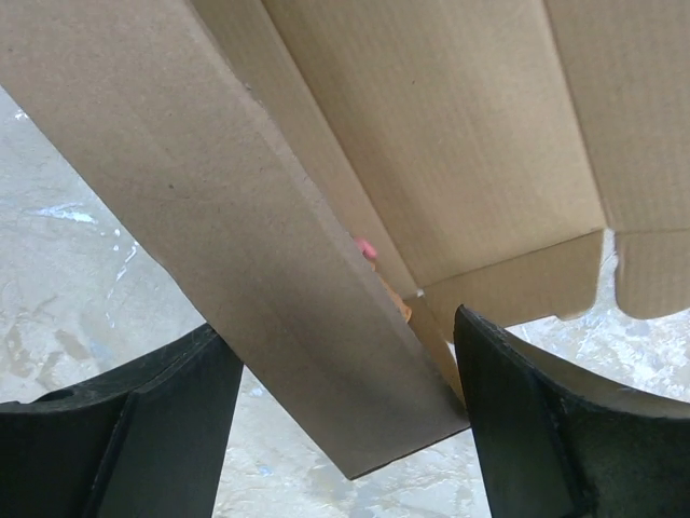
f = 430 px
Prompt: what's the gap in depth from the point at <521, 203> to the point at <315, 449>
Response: approx. 53 millimeters

